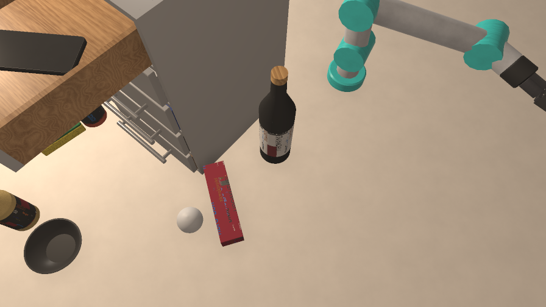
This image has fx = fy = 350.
1. Which of the bottle at x=276, y=119 and the point at x=343, y=77 is at the greater distance from the camera?
Of the pair the bottle at x=276, y=119 and the point at x=343, y=77, the one farther out is the point at x=343, y=77.
2. How far is the point at x=433, y=29 from me, looking through this camera?
Measured from the camera, the point at x=433, y=29 is 76.1 centimetres away.
3. Distance from the bowl at x=52, y=246 to the box at x=223, y=204?
A straight line from the box at x=223, y=204 to the bowl at x=52, y=246 would be 38.0 centimetres long.
4. what is distance of the box at x=223, y=204 to the camera
Measured from the camera, the box at x=223, y=204 is 76.7 centimetres away.
